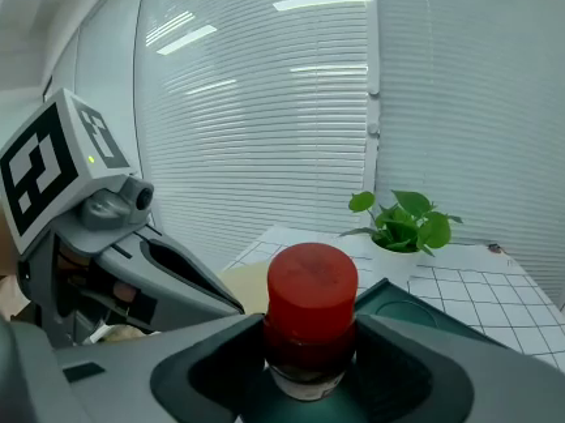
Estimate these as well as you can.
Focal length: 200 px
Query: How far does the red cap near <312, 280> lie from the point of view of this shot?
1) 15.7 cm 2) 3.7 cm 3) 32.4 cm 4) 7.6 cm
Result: 4
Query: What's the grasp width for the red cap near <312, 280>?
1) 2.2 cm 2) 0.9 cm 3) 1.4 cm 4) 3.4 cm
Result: 4
